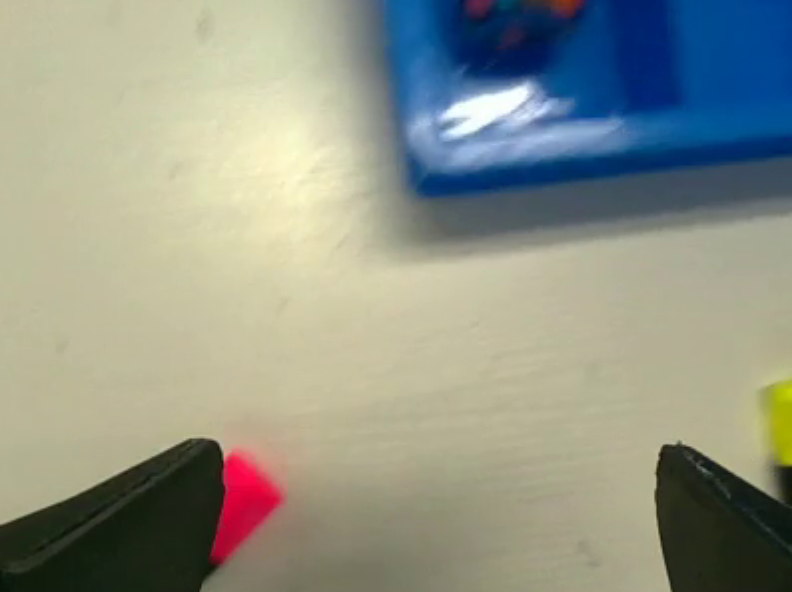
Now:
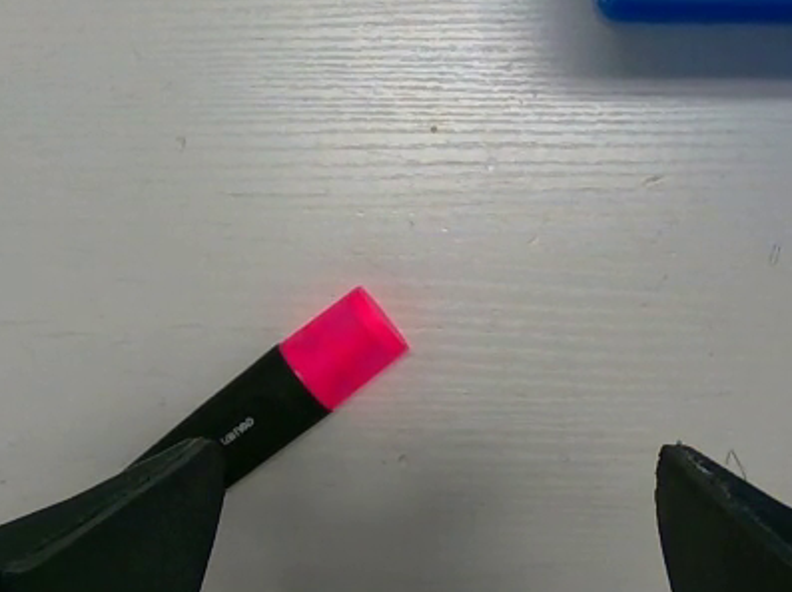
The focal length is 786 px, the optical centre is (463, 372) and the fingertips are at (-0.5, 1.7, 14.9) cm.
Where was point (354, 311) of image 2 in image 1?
[234, 471]
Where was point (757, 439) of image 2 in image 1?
[602, 528]
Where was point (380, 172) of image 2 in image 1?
[240, 347]
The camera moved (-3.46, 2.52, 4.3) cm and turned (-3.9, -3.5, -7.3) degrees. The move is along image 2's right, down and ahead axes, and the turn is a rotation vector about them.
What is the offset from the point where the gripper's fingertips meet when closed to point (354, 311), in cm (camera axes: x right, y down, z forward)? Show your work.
Match in image 1: (234, 471)
Lens distortion: small
With the camera's turn undone = (234, 471) rotated by (3.9, 3.5, 7.3) degrees = (279, 390)
Disparity in y = 390 − 311 = 79 px
Pixels from centre = 390 − 372 = 18 px
Depth = (focal length × move down − pixels from centre × move ahead) / disparity = (786 × 2.52 − 18 × 4.3) / 79 = (1980.72 − 77.4) / 79 = 1903.32 / 79 = 24.1 cm
Right of the camera = (x − centre x) × depth / focal length = (354 − 463) × 24.1 / 786 = -3.3 cm
Down from the camera = (y − centre y) × depth / focal length = (311 − 372) × 24.1 / 786 = -1.9 cm
From the fingertips = (right, down, depth) − fingertips = (-3.3, -1.9, 24.1) − (-0.5, 1.7, 14.9) = (-2.8, -3.6, 9.2) cm
Between the fingers? no
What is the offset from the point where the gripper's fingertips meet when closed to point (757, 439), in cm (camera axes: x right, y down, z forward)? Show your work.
Match in image 1: (602, 528)
Lens distortion: small
With the camera's turn undone = (602, 528) rotated by (3.9, 3.5, 7.3) degrees = (632, 494)
Disparity in x = 632 − 757 = -125 px
Pixels from centre = 632 − 463 = 169 px
Depth = (focal length × move right − pixels from centre × move ahead) / disparity = (786 × (-3.46) − 169 × 4.3) / (-125) = (-2719.56 − 726.7) / (-125) = -3446.26 / (-125) = 27.6 cm
Right of the camera = (x − centre x) × depth / focal length = (757 − 463) × 27.6 / 786 = 10.3 cm
Down from the camera = (y − centre y) × depth / focal length = (439 − 372) × 27.6 / 786 = 2.4 cm
From the fingertips = (right, down, depth) − fingertips = (10.3, 2.4, 27.6) − (-0.5, 1.7, 14.9) = (10.8, 0.7, 12.7) cm
Between the fingers? no
